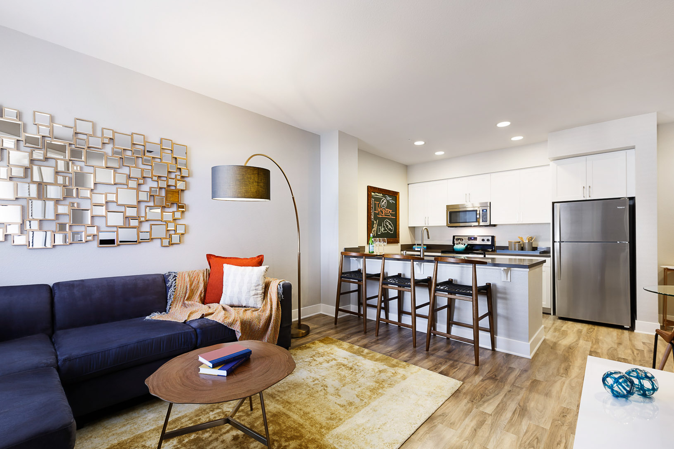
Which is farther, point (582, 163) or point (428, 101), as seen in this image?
point (582, 163)

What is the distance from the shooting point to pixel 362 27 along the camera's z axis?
7.53 feet

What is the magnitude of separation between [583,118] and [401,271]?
2.95m

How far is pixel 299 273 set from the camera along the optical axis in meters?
3.65

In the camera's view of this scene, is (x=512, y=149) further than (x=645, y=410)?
Yes

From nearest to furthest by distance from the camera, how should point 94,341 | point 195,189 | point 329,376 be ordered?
point 94,341, point 329,376, point 195,189

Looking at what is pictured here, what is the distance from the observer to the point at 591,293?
410 centimetres

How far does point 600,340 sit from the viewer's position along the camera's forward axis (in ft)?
11.4

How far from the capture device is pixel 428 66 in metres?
2.80

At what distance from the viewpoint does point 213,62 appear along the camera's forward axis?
2.74 meters

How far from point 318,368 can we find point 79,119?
2.93 meters

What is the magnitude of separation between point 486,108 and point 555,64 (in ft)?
3.04

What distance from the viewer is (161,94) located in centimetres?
307

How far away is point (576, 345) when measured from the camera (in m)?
3.29

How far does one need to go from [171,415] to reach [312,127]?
3599mm

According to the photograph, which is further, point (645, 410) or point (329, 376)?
point (329, 376)

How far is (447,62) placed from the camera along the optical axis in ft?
8.95

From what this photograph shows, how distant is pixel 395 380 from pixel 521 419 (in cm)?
87

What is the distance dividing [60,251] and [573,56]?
448cm

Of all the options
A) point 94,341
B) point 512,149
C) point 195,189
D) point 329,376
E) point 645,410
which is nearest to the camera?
point 645,410

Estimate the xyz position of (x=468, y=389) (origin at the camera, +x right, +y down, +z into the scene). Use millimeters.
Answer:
(999, 1269, 2347)

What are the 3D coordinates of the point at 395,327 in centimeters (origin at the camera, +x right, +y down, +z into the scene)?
(74, 132, 389)

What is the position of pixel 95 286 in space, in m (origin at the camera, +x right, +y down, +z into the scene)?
(-1.96, 0.51, 2.44)
